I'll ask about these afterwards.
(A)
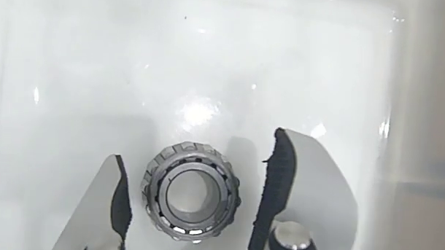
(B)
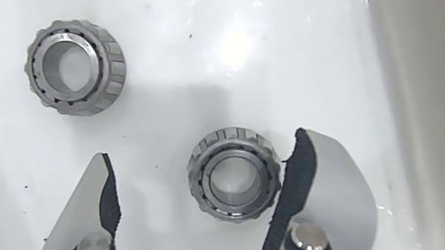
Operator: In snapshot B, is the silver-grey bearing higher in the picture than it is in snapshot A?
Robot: yes
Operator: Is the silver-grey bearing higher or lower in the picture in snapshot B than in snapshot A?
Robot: higher
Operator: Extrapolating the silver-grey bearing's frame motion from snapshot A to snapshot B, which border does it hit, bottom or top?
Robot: top
